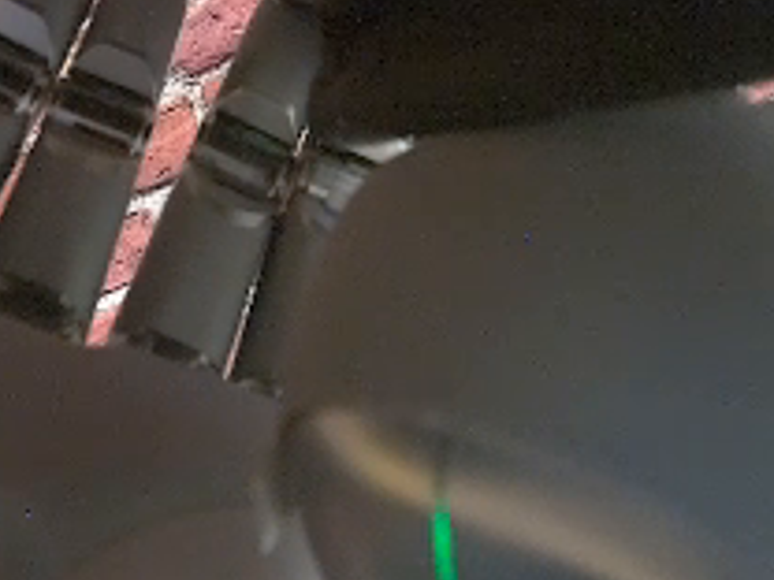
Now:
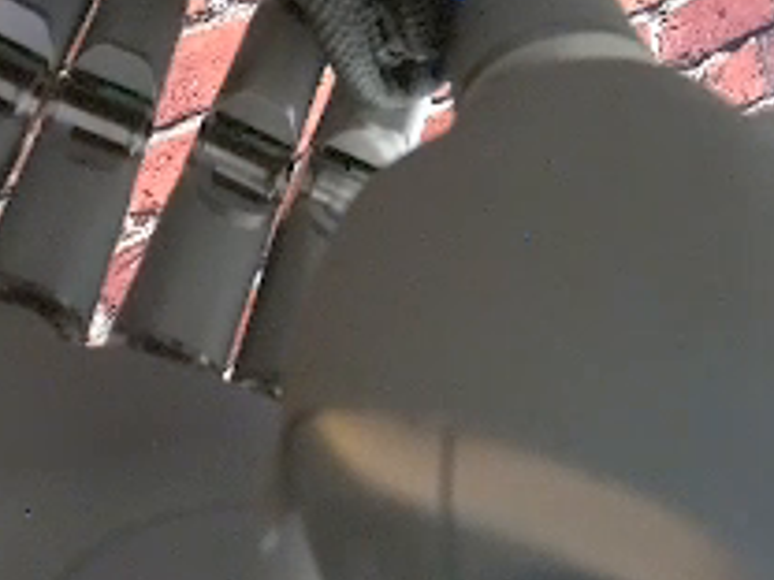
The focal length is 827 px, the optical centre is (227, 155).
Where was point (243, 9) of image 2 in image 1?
out of view
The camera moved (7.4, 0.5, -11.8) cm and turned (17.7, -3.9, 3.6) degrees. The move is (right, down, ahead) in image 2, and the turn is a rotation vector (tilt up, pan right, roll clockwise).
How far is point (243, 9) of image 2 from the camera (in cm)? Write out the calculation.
In image 1: out of view, so can't triangulate
Depth: about 64.9 cm
